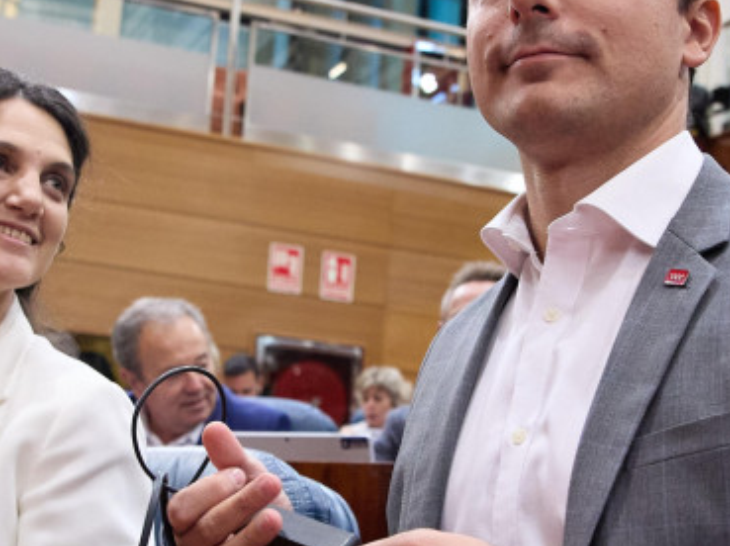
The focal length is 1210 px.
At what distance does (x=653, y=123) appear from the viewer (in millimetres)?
1334

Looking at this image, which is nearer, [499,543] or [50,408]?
[499,543]

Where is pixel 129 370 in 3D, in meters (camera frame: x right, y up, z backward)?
(-0.86, -0.36, -4.39)

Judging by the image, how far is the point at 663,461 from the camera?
1012 millimetres

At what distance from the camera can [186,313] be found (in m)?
4.45

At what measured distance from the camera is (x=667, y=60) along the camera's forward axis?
1.33 m

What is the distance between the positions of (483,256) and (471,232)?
0.17m

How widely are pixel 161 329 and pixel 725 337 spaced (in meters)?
3.43

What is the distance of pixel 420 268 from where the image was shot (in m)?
7.50

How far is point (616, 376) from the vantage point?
107cm

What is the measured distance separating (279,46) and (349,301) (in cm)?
156

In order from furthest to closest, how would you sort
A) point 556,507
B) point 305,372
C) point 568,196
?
point 305,372, point 568,196, point 556,507

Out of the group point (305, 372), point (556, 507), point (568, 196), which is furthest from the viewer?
point (305, 372)

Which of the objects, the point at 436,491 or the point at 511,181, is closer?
the point at 436,491

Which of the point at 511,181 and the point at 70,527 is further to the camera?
the point at 511,181

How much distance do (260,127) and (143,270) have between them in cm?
112

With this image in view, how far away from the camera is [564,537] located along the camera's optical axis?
103 centimetres

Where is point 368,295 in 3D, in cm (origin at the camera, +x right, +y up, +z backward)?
(2, -14, -735)

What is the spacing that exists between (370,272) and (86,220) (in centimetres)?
174

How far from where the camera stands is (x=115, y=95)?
6906 mm

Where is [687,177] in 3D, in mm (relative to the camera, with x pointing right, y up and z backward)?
(333, 98, -1275)

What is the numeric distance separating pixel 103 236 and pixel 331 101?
5.28 ft

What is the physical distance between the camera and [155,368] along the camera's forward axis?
4.23 metres
